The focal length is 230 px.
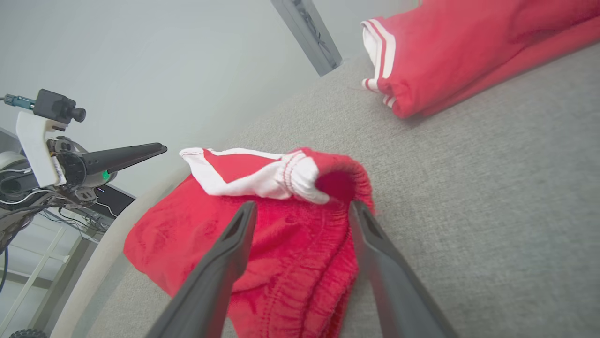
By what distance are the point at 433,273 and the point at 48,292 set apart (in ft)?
8.524

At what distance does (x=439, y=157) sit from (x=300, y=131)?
0.144m

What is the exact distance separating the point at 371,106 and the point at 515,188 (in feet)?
0.394

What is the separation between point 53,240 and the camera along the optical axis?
1.770 meters

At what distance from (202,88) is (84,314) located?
0.548 meters

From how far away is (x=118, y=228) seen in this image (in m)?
0.514

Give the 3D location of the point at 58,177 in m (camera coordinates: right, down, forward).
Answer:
(-0.260, -0.013, 0.238)

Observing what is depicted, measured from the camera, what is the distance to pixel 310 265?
0.125m

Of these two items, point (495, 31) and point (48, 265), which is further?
point (48, 265)

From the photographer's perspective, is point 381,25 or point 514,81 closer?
point 514,81

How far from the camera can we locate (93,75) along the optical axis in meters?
0.603

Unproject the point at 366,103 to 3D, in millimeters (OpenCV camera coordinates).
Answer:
(58, -74, 199)

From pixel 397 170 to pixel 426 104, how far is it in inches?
1.73

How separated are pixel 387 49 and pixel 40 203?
38.0 cm

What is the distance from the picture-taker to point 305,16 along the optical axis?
0.486 m

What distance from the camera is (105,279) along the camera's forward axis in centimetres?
36.3

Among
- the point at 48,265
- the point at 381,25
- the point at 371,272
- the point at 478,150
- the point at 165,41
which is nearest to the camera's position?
the point at 371,272

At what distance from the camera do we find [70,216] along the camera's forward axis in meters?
1.380

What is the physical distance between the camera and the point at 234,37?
20.53 inches

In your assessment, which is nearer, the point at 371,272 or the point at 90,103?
the point at 371,272

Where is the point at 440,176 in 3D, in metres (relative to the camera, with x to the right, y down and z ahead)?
(0.077, -0.007, 0.124)

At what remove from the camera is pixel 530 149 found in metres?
0.105

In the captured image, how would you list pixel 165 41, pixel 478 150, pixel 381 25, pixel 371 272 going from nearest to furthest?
pixel 371 272 → pixel 478 150 → pixel 381 25 → pixel 165 41
